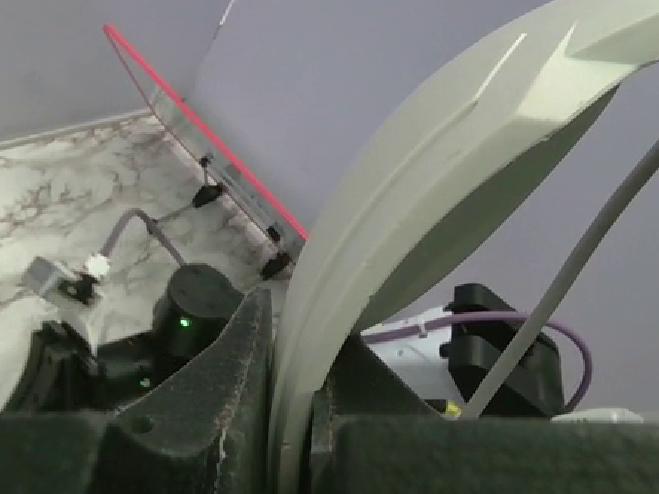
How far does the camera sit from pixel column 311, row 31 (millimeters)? 966 millimeters
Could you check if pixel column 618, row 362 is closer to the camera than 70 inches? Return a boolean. true
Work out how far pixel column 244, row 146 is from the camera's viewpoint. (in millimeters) 1124 millimeters
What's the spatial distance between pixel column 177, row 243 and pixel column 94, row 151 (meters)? 0.193 meters
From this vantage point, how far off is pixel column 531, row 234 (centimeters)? 88.1 centimeters
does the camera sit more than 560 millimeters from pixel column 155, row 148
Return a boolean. true
